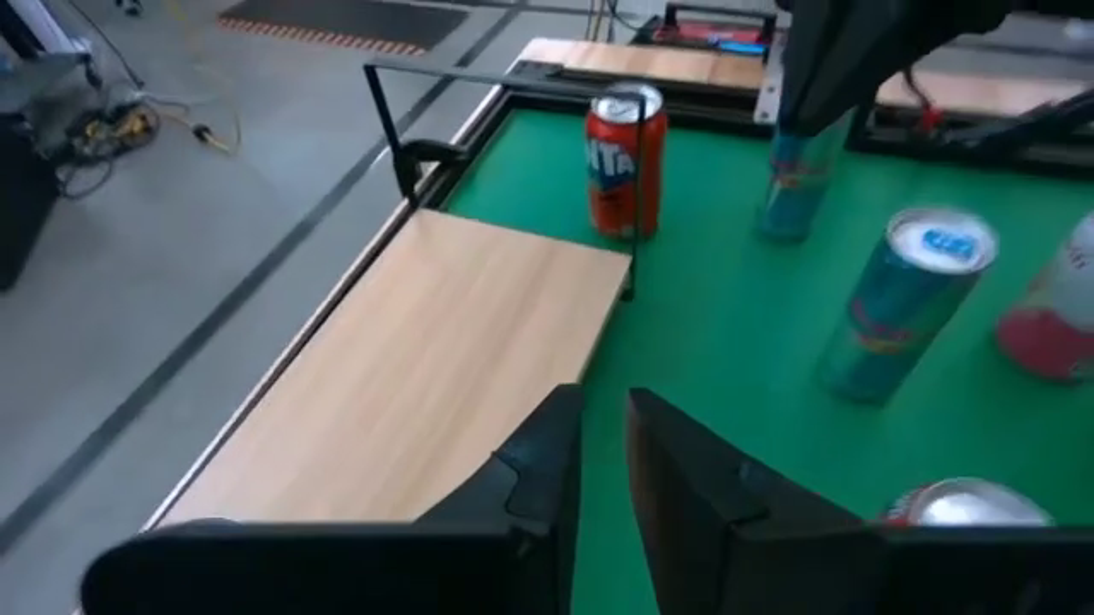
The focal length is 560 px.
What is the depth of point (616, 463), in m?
0.369
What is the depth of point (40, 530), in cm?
125.3
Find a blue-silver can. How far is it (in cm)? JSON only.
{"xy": [804, 154], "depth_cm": 42.1}
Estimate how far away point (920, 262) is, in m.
0.290
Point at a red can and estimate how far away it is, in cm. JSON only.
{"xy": [621, 173], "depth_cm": 44.2}
